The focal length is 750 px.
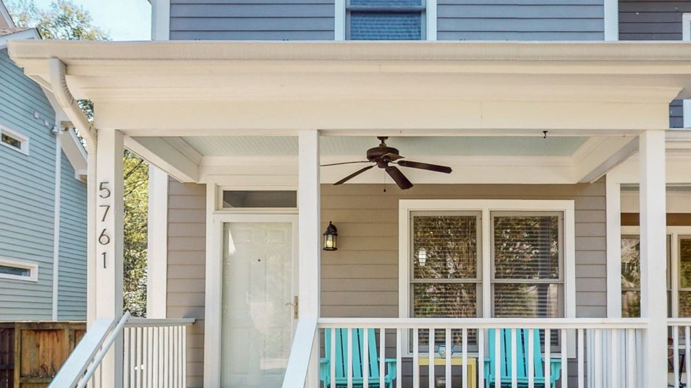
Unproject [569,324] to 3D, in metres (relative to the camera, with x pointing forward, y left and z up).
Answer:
(5.16, -1.58, -0.92)

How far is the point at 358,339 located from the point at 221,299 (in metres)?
1.47

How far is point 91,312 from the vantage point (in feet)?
18.5

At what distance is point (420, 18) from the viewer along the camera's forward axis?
767 cm

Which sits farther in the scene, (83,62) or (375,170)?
(375,170)

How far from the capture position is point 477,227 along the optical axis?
7971mm

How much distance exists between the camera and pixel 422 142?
699 cm

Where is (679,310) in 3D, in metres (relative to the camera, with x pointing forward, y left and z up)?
(9.13, -4.21, -1.47)

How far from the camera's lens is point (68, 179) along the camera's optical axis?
633 inches

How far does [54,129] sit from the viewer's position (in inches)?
601

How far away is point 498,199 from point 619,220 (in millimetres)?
1362

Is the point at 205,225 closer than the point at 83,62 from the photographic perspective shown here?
No

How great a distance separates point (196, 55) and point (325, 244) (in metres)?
3.17

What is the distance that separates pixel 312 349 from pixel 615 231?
3397mm

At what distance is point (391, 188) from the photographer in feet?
26.1

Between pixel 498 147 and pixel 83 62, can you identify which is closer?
pixel 83 62

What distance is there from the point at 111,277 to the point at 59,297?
10.8 m

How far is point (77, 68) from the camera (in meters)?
5.29

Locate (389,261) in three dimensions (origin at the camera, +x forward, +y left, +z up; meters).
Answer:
(7.89, -0.48, -0.71)

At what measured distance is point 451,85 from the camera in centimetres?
532

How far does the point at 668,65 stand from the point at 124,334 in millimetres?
4268
